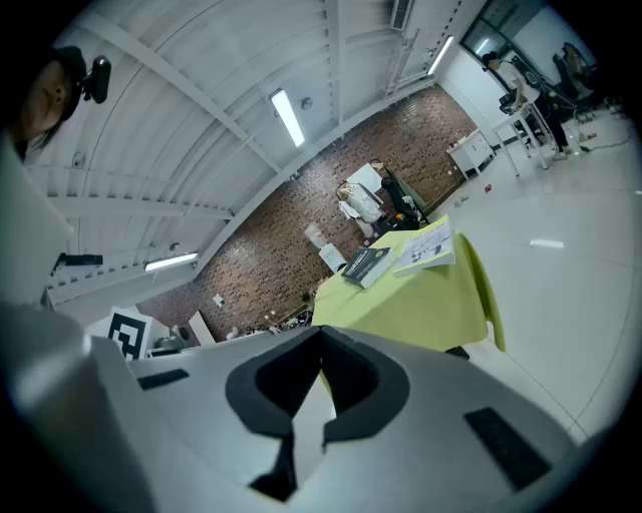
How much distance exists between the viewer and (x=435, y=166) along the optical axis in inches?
101.18

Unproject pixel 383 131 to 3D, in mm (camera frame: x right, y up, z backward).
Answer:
(1373, 2697, -2623)

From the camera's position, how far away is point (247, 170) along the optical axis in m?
2.53

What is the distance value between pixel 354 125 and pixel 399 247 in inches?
138.39

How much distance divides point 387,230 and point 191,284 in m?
5.13

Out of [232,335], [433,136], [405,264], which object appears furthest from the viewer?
[232,335]

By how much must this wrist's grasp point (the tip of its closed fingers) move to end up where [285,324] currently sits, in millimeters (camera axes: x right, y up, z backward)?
(-760, -1450, -2965)

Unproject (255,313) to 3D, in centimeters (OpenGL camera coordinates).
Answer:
(-162.3, -144.4, -344.9)

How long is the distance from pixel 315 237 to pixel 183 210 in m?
2.33

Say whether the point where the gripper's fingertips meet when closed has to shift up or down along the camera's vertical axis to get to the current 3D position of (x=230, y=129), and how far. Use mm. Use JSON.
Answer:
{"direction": "up", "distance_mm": 1731}

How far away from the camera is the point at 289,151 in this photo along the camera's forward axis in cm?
284.5

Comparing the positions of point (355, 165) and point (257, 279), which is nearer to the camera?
point (355, 165)

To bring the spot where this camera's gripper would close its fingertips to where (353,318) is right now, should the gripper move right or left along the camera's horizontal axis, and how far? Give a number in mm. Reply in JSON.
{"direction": "right", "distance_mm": 105}

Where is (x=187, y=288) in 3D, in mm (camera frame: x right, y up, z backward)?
(-3973, -985, -3586)

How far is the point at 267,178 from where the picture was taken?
3015 mm

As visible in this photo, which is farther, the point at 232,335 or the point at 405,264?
the point at 232,335

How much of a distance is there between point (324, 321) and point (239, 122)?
2500 millimetres

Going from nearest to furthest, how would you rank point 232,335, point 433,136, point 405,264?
point 405,264 → point 433,136 → point 232,335

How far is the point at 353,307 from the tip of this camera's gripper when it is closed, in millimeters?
407

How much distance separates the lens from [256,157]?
2397mm

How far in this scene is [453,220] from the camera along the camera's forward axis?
1819 mm

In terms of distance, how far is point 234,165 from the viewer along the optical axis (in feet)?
7.16

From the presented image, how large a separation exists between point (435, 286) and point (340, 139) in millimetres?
3507

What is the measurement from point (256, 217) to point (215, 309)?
279.9cm

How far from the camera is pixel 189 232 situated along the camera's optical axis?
263.7 centimetres

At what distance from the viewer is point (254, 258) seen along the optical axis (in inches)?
128.56
